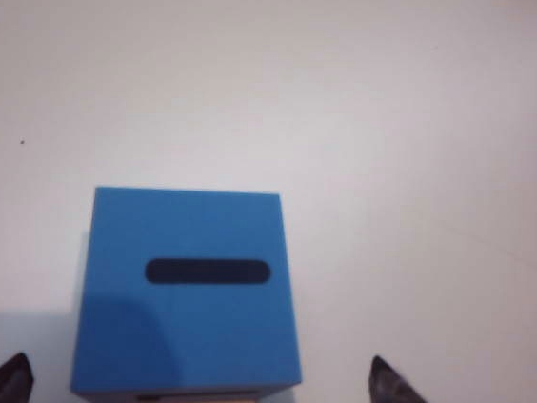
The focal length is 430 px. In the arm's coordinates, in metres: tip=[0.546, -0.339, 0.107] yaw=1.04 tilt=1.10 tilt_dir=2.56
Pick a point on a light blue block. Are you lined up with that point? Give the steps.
Light blue block: at (185, 292)
Where the gripper would land if lowered vertically: (197, 372)
Error right in the image ≈ -0.005 m
Error up in the image ≈ 0.018 m
Image right, in the arm's axes = (cos(yaw), sin(yaw)) = (cos(1.04), sin(1.04)) = (0.506, 0.862)
Image up, in the arm's axes = (-sin(yaw), cos(yaw)) = (-0.862, 0.506)
Move = error right × image right + error up × image up = -0.005 × (0.506, 0.862) + 0.018 × (-0.862, 0.506) = (-0.018, 0.005) m
Goal = tip + move = (0.546, -0.339) + (-0.018, 0.005) = (0.528, -0.334) m
Length of the move = √((-0.018)² + 0.005²) = 0.019 m
Lined up (within 0.02 m)? 0.019 < 0.02, so yes
